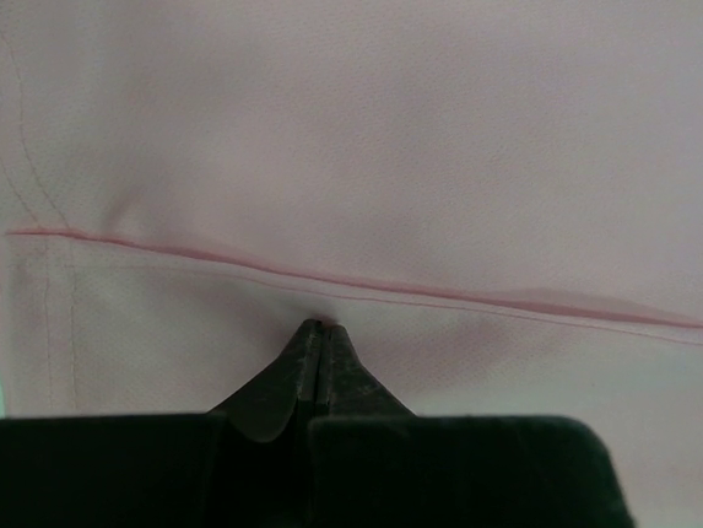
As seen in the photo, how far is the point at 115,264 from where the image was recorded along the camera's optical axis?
0.134m

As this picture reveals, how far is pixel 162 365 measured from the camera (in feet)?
0.484

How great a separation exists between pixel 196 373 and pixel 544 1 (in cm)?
14.3

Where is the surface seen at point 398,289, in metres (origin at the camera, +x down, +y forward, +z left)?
(0.008, 0.145, -0.014)

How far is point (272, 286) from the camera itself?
0.461ft

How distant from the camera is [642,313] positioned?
157 millimetres

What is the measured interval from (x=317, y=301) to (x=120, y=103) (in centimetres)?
7.4

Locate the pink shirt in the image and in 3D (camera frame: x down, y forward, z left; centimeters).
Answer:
[379, 125], at (-3.6, 12.7, -0.7)

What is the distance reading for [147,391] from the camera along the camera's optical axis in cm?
15.0

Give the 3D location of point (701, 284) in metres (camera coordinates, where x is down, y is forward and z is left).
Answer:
(0.007, 0.155, -0.113)

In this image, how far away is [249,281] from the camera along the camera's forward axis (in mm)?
139

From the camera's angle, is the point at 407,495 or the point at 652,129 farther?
the point at 652,129

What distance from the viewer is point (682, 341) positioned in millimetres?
163

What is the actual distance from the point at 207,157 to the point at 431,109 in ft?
0.196

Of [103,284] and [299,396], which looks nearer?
[299,396]

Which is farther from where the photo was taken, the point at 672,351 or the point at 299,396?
the point at 672,351

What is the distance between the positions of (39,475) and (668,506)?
0.766ft

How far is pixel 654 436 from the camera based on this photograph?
0.176m
